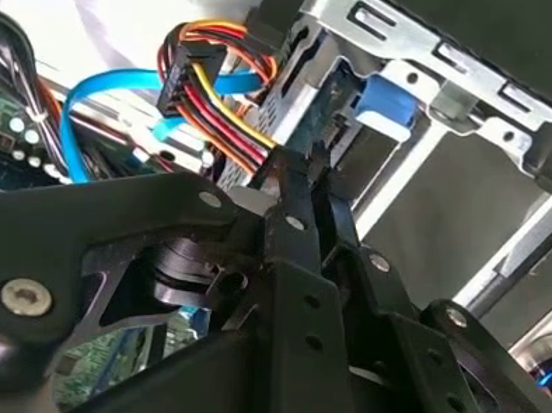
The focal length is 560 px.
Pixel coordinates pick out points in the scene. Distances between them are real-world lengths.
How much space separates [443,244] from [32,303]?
208 millimetres

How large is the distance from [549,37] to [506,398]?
87mm

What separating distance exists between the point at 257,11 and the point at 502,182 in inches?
5.04

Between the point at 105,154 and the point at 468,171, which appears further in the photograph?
the point at 105,154

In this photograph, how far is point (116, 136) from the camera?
27.6 cm

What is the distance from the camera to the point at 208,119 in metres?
0.172

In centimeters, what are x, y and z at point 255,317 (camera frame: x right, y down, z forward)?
(-0.3, 1.8, 8.9)

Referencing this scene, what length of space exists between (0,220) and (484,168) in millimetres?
206

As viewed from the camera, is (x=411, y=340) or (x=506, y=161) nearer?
(x=411, y=340)

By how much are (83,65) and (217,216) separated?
9.52 inches

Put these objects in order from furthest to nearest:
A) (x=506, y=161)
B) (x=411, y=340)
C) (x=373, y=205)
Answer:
(x=506, y=161) > (x=373, y=205) > (x=411, y=340)

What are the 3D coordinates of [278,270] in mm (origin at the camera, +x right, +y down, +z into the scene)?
(0, 11, 94)

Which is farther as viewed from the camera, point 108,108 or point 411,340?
point 108,108

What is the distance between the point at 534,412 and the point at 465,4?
3.57 inches

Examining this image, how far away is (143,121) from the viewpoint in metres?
0.264

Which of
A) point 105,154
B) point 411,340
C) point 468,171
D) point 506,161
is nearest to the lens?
point 411,340

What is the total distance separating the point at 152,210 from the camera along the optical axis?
0.321 feet

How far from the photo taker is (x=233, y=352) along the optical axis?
81mm

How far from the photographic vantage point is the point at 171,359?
0.250 ft

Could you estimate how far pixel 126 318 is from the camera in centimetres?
10.2

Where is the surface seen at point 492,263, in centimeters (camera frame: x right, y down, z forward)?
(7.0, 1.9, 18.1)

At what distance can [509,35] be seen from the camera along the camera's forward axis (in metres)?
0.136

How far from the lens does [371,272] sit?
0.121 m
